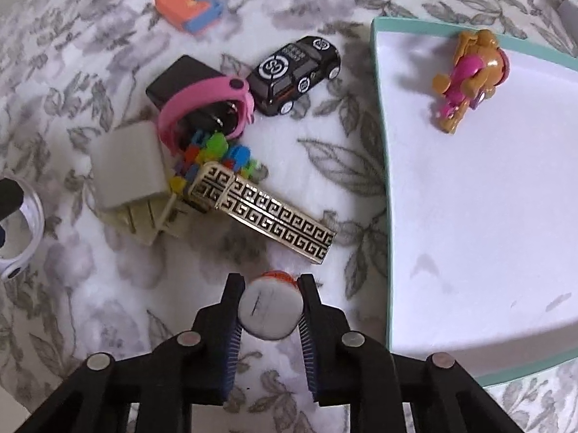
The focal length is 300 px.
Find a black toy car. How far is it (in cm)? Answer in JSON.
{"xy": [303, 63], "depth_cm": 17.4}
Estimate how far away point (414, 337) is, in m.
0.147
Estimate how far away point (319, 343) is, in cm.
7.6
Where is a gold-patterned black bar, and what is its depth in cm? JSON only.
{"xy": [219, 188], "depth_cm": 14.3}
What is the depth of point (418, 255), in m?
0.157
